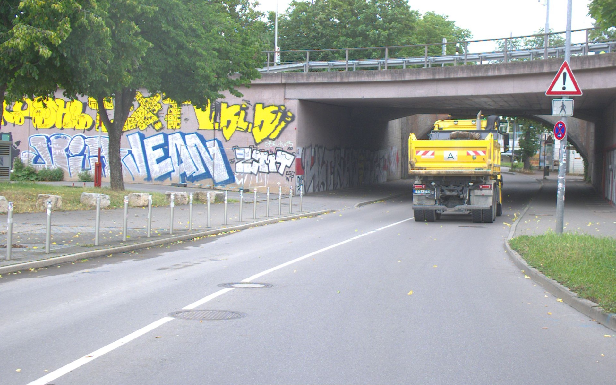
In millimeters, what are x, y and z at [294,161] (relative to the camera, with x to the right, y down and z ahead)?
(-559, -1235, 50878)

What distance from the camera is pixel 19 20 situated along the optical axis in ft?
104

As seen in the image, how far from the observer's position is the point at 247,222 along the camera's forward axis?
30488mm

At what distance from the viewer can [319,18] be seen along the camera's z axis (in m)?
78.6

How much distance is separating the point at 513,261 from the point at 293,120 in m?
31.1

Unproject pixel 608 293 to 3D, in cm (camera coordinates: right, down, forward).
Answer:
(357, 123, 1296)

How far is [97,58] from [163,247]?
9005mm

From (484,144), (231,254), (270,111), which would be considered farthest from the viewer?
(270,111)

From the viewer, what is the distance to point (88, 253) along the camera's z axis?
1878 cm

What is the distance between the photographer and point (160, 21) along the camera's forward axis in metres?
37.5

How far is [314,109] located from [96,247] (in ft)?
106

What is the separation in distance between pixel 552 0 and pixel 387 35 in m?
35.0

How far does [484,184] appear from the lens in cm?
3343

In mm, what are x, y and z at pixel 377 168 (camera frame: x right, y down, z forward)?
(4513, -1249, 69700)

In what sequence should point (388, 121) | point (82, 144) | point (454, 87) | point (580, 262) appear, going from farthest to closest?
point (388, 121) → point (82, 144) → point (454, 87) → point (580, 262)

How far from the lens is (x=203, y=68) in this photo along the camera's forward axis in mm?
36498

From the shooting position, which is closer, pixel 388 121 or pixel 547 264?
pixel 547 264

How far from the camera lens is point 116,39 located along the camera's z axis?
29276 millimetres

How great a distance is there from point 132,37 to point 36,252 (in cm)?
1370

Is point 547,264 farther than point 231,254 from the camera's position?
No

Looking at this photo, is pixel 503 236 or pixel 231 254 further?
pixel 503 236

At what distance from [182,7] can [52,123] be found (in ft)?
71.5

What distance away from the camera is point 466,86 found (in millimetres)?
45425
